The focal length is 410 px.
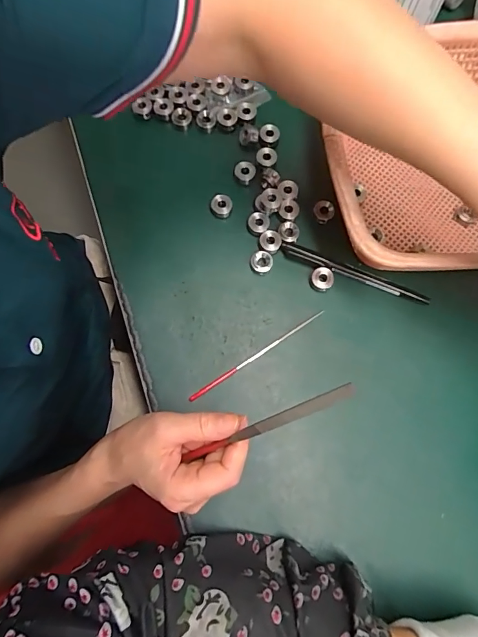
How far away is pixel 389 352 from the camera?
0.355 meters

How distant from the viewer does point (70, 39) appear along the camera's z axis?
0.194 meters

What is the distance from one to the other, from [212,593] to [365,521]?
0.134 metres

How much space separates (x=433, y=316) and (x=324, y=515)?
19.4 centimetres

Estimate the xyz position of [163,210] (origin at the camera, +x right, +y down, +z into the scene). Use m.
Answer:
(-0.072, -0.102, 0.383)

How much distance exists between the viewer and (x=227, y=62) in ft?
0.755

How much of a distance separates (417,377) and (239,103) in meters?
0.311

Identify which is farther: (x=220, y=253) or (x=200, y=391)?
(x=220, y=253)

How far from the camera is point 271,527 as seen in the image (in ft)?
1.040

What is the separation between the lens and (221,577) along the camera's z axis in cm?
26.3

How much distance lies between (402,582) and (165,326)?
27.2 centimetres

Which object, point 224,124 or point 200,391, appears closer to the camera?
point 200,391

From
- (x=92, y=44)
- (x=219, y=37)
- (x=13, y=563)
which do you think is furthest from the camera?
(x=13, y=563)

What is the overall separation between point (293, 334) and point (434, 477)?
0.162 m

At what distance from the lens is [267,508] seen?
323mm

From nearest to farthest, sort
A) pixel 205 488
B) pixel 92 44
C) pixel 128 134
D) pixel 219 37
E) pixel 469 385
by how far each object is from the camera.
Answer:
pixel 92 44
pixel 219 37
pixel 205 488
pixel 469 385
pixel 128 134

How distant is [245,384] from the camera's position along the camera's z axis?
13.53 inches

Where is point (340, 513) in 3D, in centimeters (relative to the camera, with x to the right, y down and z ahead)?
(8.0, 15.4, 31.9)

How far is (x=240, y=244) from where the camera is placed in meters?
0.375

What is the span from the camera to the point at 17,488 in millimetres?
345

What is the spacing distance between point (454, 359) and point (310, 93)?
25.5 cm

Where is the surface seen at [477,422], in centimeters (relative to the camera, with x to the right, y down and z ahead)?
(20.1, 8.7, 34.2)
